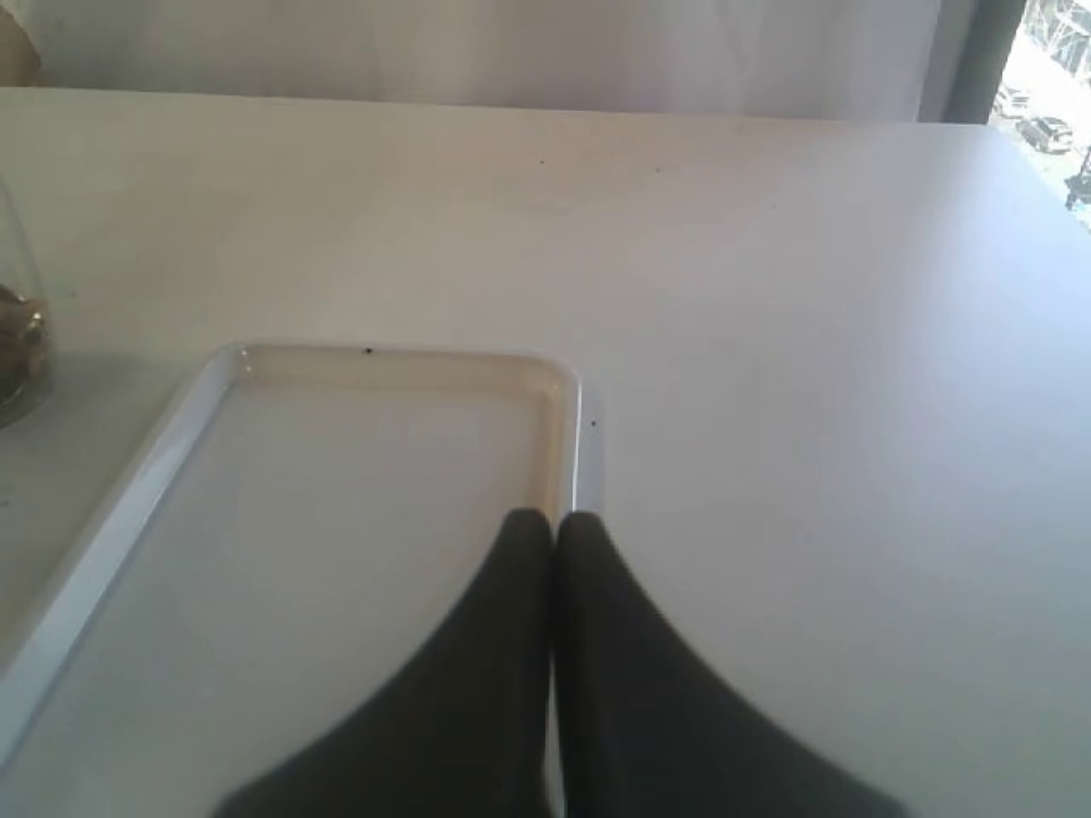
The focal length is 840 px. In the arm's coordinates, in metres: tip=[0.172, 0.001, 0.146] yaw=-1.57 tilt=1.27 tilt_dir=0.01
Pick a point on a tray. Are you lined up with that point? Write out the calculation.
Tray: pixel (394, 365)
Where the gripper would land, going straight down: below the picture
Gap right in the picture ≈ -0.077 m
Gap up in the picture ≈ 0.256 m
Picture right, in the arm's axes = (cos(yaw), sin(yaw)) = (cos(-1.57), sin(-1.57)) = (0.001, -1.000)
Picture up, in the arm's axes = (-sin(yaw), cos(yaw)) = (1.000, 0.001)
Move = gap right × picture right + gap up × picture up = -0.077 × (0.001, -1.000) + 0.256 × (1.000, 0.001) = (0.256, 0.077) m
Goal = tip + move = (0.172, 0.001) + (0.256, 0.077) = (0.428, 0.078) m
Distance to move = √(0.256² + 0.077²) = 0.267 m
Lined up (within 0.02 m)? 0.267 ≥ 0.02, so no
